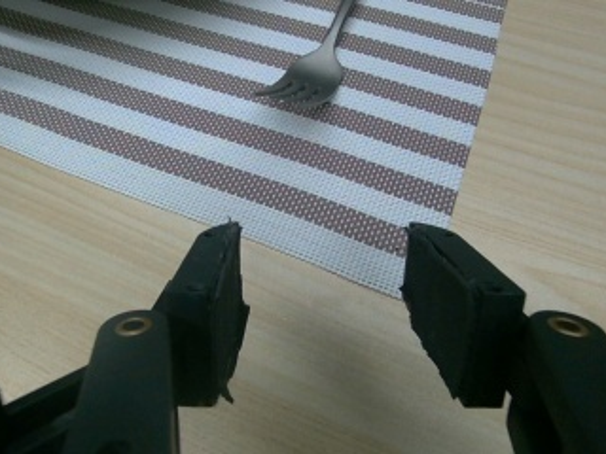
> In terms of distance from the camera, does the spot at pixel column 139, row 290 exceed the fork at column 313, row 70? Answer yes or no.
No.
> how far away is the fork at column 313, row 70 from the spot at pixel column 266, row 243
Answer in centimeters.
Approximately 8.3 centimeters.
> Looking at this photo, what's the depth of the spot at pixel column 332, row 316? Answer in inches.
Roughly 5.3 inches from the viewpoint.
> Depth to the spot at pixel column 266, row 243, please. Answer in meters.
About 0.146 meters from the camera.
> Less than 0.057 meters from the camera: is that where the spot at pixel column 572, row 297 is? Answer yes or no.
No.
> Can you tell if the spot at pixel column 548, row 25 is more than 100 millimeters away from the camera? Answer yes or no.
Yes.
